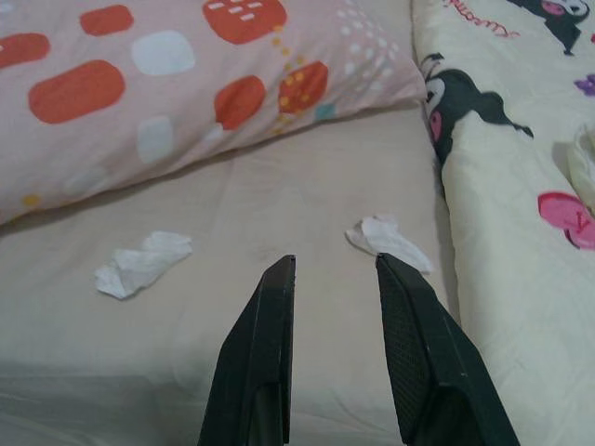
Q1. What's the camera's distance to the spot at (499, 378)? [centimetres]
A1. about 29.6 centimetres

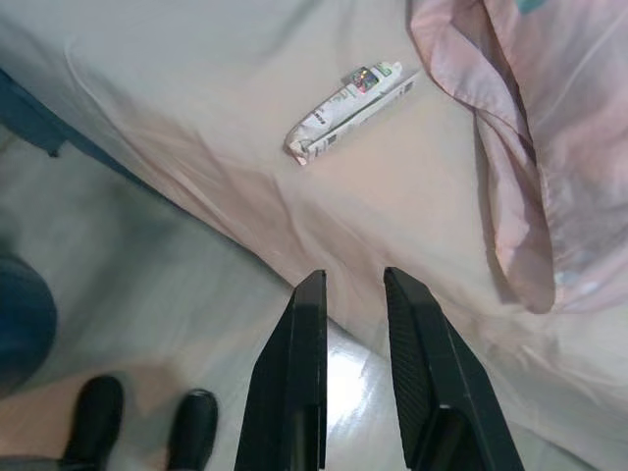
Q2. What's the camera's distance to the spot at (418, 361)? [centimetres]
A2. about 7.6 centimetres

